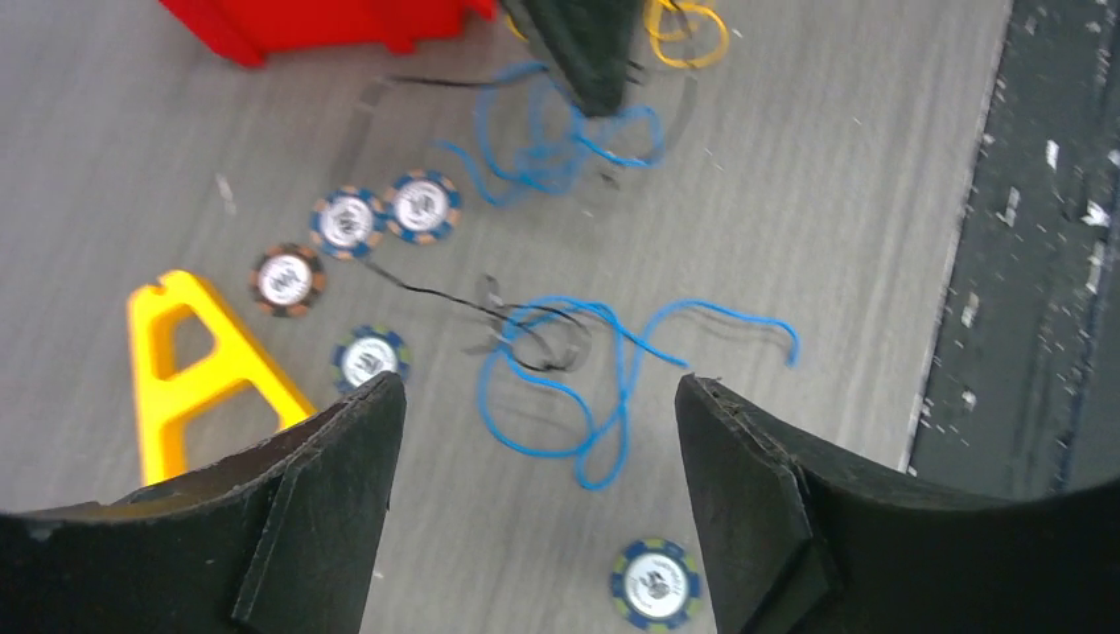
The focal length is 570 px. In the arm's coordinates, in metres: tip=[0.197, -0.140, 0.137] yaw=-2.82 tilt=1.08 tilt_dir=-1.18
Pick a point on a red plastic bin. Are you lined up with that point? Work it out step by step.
Red plastic bin: at (246, 29)
Going straight down, the gripper lands at: (586, 410)
Gap right in the image ≈ -0.180 m
Gap up in the image ≈ 0.203 m
Image right, in the arm's axes = (cos(yaw), sin(yaw)) = (cos(-2.82), sin(-2.82)) = (-0.949, -0.316)
Image up, in the arm's axes = (-sin(yaw), cos(yaw)) = (0.316, -0.949)
Move = gap right * image right + gap up * image up = -0.180 * (-0.949, -0.316) + 0.203 * (0.316, -0.949) = (0.235, -0.136) m
Goal = tip + move = (0.197, -0.140) + (0.235, -0.136) = (0.432, -0.276) m
Length of the move = sqrt(0.235^2 + (-0.136)^2) = 0.272 m
Lined up (within 0.02 m)? 0.272 >= 0.02, so no
